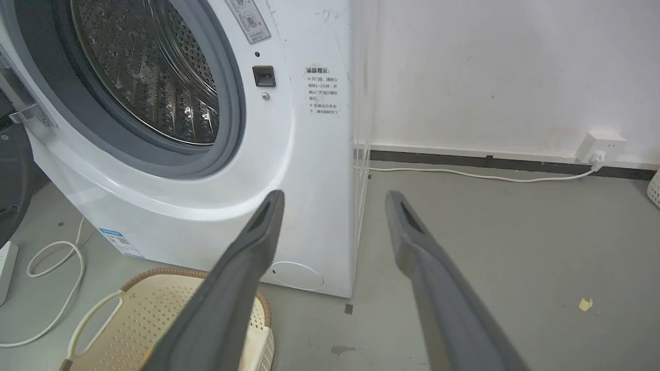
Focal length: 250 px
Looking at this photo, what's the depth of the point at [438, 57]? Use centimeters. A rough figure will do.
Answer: ~67 centimeters.
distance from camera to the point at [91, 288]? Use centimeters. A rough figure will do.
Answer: ~62 centimeters.
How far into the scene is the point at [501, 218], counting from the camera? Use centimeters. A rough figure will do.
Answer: ~69 centimeters.
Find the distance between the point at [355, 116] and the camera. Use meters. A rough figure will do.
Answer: ~0.28 meters.
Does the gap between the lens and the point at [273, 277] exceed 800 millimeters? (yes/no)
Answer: No.
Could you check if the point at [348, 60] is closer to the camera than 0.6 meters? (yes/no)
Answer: Yes.
